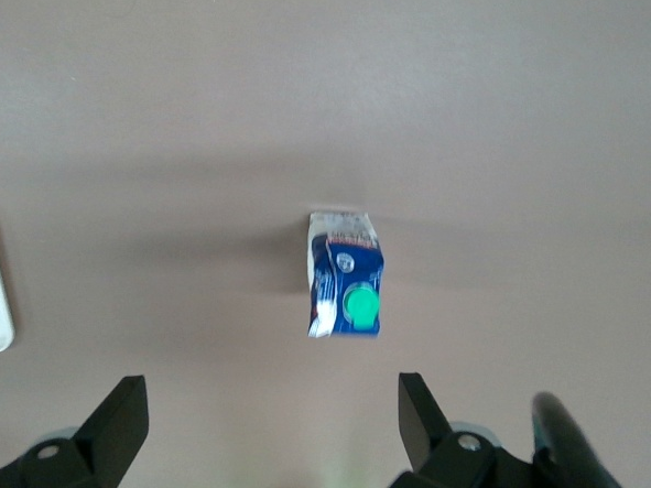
would 90 mm of forward travel leave the gripper short of the milk
A. Yes
B. No
A.
How far sideways must you move the gripper to be aligned with the milk?
A. 53 mm left
B. 53 mm right
B.
